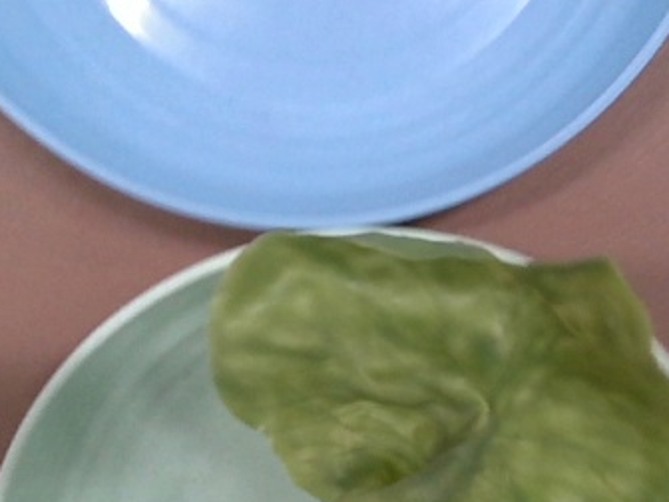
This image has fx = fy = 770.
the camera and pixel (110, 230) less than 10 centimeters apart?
no
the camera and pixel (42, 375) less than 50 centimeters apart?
yes
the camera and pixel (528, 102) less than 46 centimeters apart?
yes
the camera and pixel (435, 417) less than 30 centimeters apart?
yes
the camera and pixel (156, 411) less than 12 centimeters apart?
no
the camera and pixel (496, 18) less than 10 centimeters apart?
no
